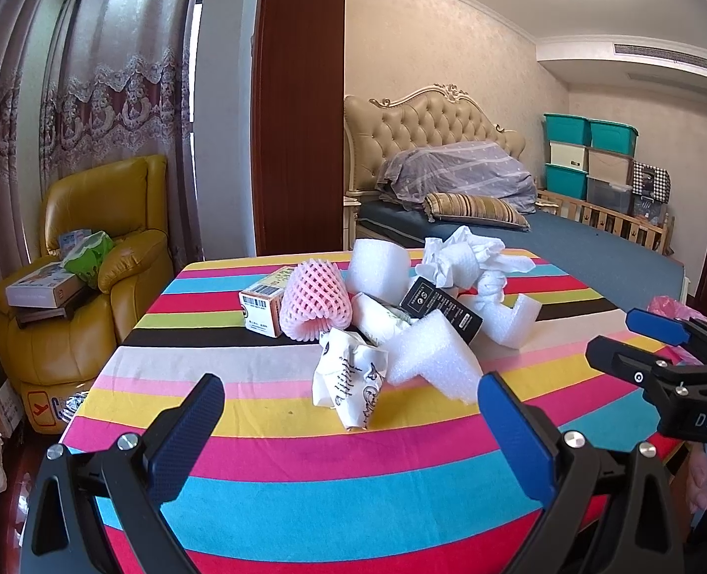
1. At which pixel can you see a small carton, and how far away, in centimetres?
(263, 307), 35 centimetres
2. Would you say the spot at (586, 467) sits under 10 centimetres away from the camera?
Yes.
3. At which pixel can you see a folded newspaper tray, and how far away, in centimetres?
Can't see any folded newspaper tray.
4. Point to a striped tablecloth, then give the depth in centimetres.
(303, 480), 19 centimetres
5. Would the crumpled printed paper bag be more than 10 centimetres from the camera in this shot?
Yes.
6. Check which of the spot at (379, 471) and the spot at (381, 63) is farther from the camera.
spot at (381, 63)
7. From the camera, how far is the bed located at (551, 242) (centimetres)? No need to be exact. Digits only.
128
